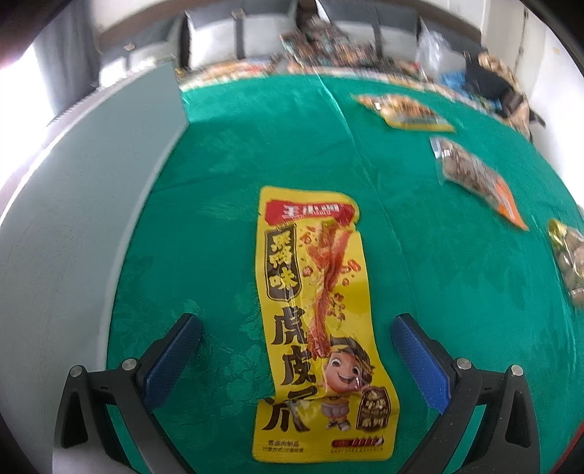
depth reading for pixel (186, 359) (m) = 0.09
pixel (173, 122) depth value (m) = 0.19
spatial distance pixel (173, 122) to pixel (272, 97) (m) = 0.14
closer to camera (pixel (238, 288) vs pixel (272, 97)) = pixel (238, 288)
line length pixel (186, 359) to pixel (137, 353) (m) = 0.04
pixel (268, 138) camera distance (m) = 0.20
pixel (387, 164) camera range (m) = 0.18
